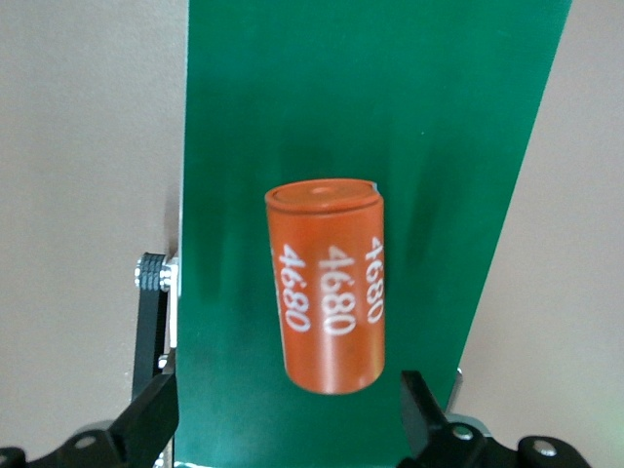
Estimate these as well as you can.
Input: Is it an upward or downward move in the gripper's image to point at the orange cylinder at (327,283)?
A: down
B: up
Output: B
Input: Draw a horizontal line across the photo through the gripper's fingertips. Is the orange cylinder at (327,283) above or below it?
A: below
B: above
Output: B
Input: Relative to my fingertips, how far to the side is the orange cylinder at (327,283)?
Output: Right by 1.5 centimetres
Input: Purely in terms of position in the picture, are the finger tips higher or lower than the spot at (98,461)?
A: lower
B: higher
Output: B
